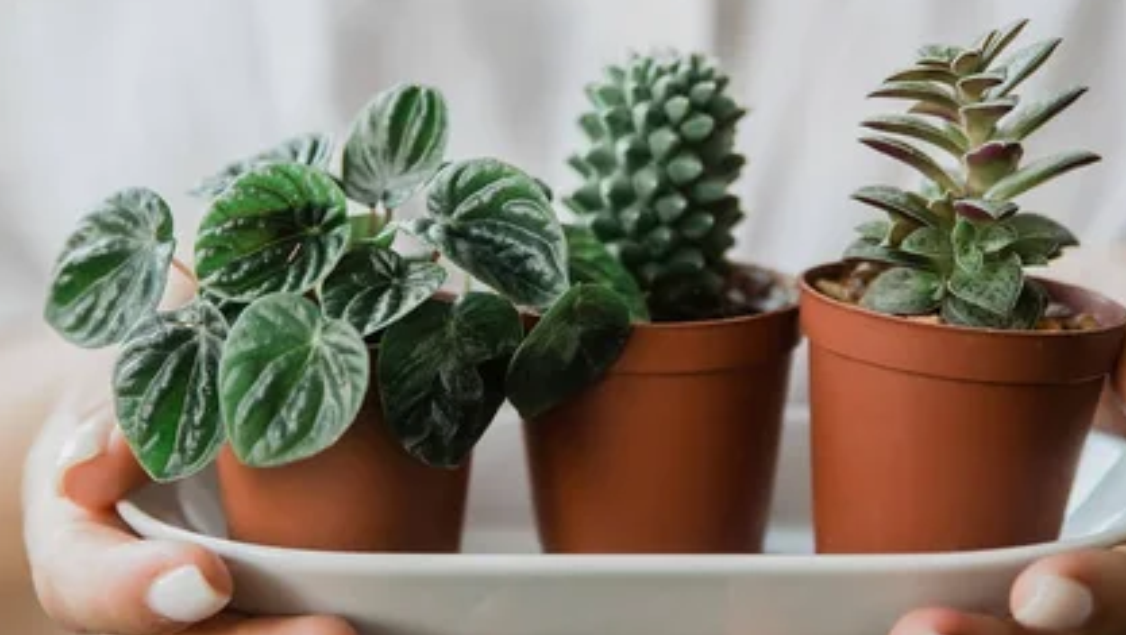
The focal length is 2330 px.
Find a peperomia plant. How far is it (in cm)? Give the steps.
Position in the image: (338, 301)
Opposite edges: (52, 322), (619, 268)
Size in pixels = √((619 - 52)² + (322 - 268)²) = 570 px
Real size ≈ 11.0 cm
Distance = focal length · real size / size in pixels = 2330 · 11.0 / 570 = 45.0 cm
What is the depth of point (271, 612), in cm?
44.2
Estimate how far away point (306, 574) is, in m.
0.436
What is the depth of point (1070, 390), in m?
0.460
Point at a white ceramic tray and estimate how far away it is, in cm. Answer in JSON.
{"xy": [641, 595], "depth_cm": 43.8}
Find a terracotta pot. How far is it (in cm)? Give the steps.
Position in the image: (949, 425)
Opposite edges: (814, 449), (1097, 395)
Size in pixels = √((1097 - 814)² + (449 - 395)²) = 288 px
Real size ≈ 5.7 cm
Distance = focal length · real size / size in pixels = 2330 · 5.7 / 288 = 46.1 cm
